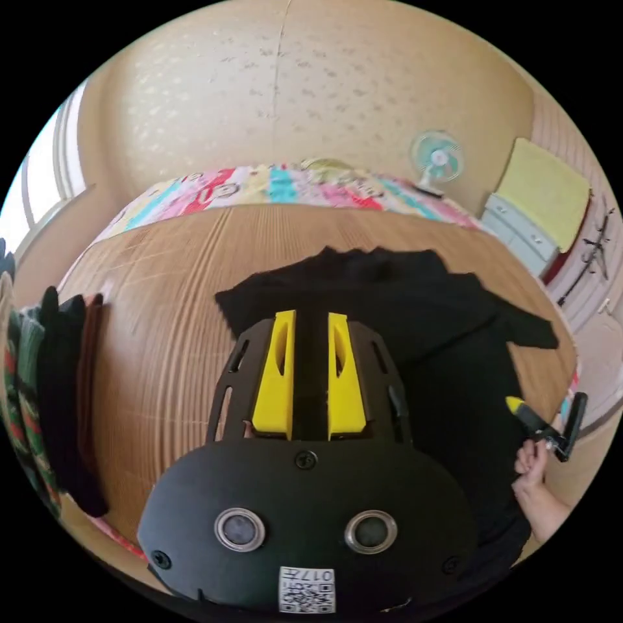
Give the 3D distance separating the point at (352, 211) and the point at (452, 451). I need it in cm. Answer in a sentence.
distance from the point at (352, 211) to the point at (452, 451) is roughly 78.3 centimeters
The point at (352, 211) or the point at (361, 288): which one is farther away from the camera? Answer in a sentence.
Between the point at (352, 211) and the point at (361, 288), the one lying at greater depth is the point at (352, 211).
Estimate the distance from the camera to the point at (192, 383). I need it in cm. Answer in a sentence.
Looking through the camera, the point at (192, 383) is about 22.3 centimeters away.
